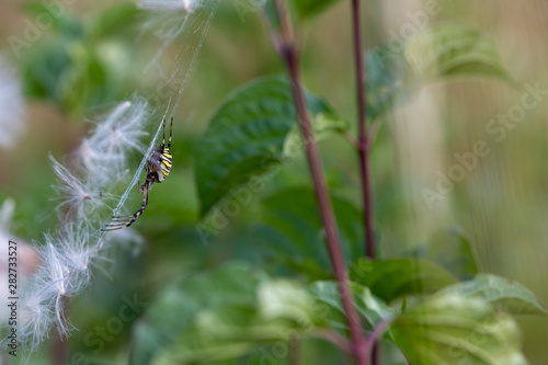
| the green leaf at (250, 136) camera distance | 15.1 inches |
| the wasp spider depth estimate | 13.2 inches |
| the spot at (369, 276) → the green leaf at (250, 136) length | 2.8 inches |
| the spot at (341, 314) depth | 13.9 inches |
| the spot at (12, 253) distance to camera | 13.7 inches |
